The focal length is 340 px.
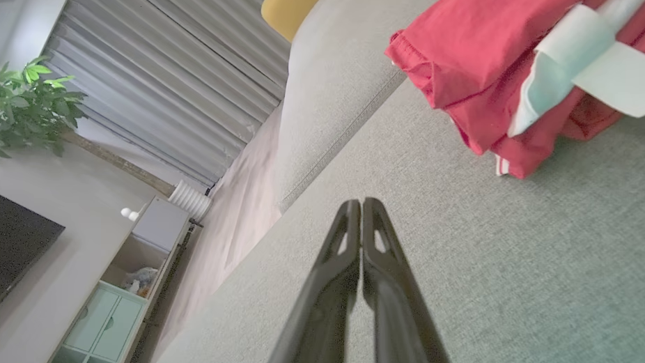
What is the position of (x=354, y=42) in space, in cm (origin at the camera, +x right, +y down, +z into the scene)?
(6.8, -29.5, 72.6)

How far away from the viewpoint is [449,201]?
20.4 cm

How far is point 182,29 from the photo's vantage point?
3.411m

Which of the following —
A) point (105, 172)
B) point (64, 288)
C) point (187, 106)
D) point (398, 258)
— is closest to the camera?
point (398, 258)

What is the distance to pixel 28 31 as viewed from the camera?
10.978 feet

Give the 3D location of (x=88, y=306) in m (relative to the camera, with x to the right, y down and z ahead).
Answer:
(-1.352, 0.726, 2.103)

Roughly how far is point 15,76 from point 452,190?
149.58 inches

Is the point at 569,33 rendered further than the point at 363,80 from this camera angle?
No

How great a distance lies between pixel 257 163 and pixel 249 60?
131.9 cm

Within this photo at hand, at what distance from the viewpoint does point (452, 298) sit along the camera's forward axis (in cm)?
16.8

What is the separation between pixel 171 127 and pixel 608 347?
4184 mm

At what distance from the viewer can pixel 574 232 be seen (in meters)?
0.136

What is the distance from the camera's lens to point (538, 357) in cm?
12.6

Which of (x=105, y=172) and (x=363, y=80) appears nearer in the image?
(x=363, y=80)

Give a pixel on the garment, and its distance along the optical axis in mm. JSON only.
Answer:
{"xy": [539, 24], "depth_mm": 146}

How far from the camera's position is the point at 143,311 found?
2291 millimetres

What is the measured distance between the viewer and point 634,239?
11.8 centimetres

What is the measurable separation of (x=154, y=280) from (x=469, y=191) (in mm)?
2875
